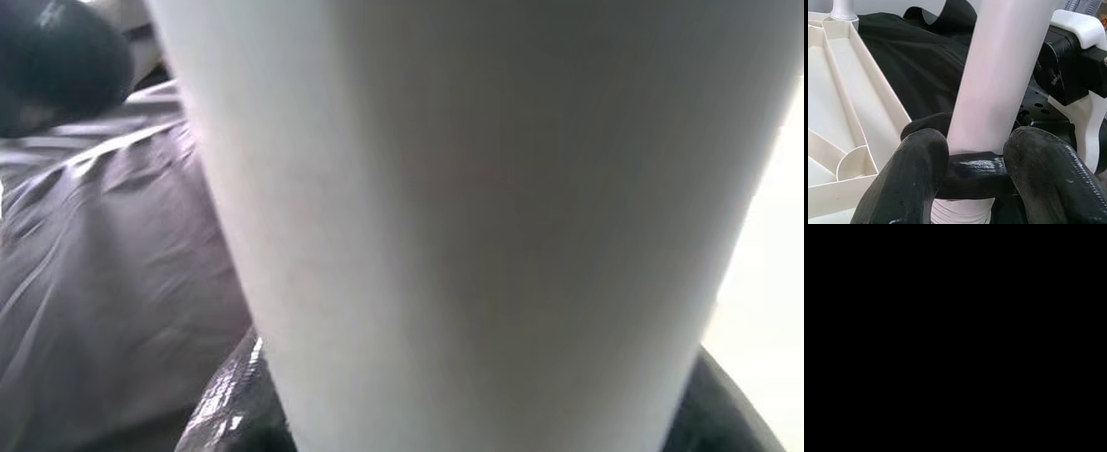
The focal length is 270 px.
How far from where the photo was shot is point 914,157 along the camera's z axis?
7.4cm

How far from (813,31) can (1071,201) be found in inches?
16.45

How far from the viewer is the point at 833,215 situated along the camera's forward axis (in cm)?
16.3

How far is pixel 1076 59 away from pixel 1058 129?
4.7 centimetres

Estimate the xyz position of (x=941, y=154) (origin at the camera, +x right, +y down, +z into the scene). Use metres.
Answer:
(-0.005, 0.015, 0.090)

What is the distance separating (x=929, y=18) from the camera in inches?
23.72

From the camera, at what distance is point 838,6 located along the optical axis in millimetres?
386

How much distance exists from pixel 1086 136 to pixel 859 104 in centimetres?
21.9

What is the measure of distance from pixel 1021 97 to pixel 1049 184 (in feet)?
0.265

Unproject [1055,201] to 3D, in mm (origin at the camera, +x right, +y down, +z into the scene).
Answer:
(23, 22, 64)

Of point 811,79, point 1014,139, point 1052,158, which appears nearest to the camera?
point 1052,158

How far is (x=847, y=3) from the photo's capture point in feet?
1.282

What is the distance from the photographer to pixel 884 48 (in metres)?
0.464

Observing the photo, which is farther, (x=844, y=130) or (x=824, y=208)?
(x=844, y=130)

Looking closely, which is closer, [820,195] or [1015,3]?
[1015,3]

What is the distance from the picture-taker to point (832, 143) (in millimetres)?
201

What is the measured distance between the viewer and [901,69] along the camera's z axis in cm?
41.3

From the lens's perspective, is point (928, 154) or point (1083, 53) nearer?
point (928, 154)

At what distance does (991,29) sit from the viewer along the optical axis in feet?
0.420

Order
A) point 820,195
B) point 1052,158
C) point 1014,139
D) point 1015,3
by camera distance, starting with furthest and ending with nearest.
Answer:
point 820,195 → point 1015,3 → point 1014,139 → point 1052,158

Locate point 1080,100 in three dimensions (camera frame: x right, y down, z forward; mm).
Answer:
(76, -7, 169)

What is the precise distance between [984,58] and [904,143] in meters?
0.068

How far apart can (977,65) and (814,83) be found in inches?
9.32
